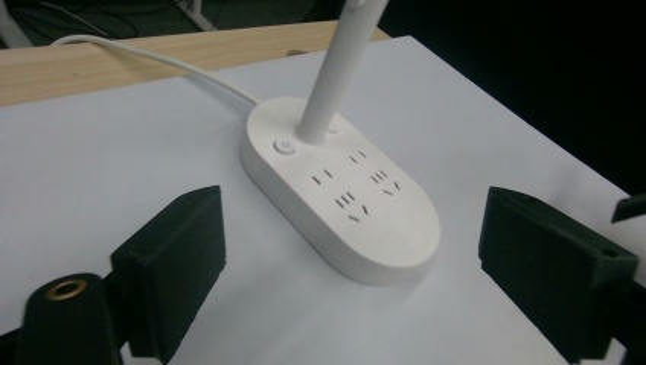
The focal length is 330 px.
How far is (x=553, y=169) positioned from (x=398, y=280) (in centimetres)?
34.8

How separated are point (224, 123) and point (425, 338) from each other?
0.752 feet

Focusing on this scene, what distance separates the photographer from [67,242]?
0.607 ft

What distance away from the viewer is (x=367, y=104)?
1.271 feet

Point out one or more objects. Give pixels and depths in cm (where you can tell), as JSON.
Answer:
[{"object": "white cord", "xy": [172, 63]}, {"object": "round button", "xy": [285, 148], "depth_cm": 24.5}, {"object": "wooden strip", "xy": [115, 64], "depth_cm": 31.9}]

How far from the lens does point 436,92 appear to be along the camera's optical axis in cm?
47.3

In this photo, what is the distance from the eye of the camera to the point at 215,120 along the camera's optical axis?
0.934 ft

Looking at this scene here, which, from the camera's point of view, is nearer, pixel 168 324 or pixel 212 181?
pixel 168 324

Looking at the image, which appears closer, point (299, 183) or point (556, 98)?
point (299, 183)

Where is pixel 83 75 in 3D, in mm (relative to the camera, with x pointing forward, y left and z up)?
(298, 217, 97)

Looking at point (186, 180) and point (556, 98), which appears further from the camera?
point (556, 98)

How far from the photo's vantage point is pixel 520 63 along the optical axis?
639 millimetres

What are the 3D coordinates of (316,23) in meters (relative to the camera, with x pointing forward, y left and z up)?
(0.525, 0.008, 0.253)

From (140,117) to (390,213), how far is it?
20.8cm

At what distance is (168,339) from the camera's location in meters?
0.068

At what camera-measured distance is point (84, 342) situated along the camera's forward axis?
0.048 m

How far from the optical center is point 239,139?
0.923ft

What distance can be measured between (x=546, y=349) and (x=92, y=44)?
0.489 metres
